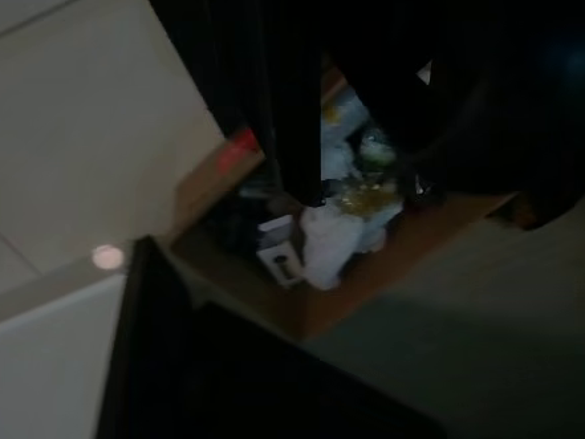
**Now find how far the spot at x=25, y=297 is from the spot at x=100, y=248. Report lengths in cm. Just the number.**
14.0

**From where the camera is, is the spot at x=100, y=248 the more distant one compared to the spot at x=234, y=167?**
Yes.

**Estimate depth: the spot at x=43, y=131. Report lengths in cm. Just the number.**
75.5

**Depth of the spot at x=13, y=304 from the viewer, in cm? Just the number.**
85.9

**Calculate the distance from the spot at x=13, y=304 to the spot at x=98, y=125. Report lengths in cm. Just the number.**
33.5

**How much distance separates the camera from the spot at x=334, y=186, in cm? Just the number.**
72.6

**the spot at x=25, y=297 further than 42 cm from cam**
Yes.

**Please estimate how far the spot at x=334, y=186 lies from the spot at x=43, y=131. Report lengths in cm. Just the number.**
40.8

